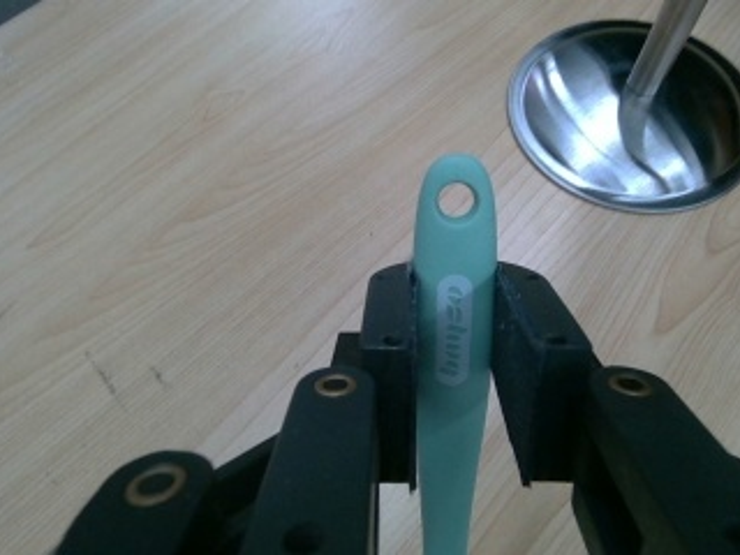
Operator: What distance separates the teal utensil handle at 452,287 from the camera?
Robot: Roughly 10.1 centimeters from the viewpoint.
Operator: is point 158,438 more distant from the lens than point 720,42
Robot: Nope
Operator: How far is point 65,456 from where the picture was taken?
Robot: Somewhere near 24.9 centimeters.
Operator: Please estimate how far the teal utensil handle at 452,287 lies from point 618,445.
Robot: I get 4.7 centimeters.
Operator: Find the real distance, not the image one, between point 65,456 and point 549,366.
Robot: Straight line: 25.6 centimeters.
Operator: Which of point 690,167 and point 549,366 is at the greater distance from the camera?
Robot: Point 690,167, I'd say.
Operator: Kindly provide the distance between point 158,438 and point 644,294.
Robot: Approximately 25.1 centimeters.
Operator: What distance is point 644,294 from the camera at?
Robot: It's roughly 24.7 centimeters from the lens.
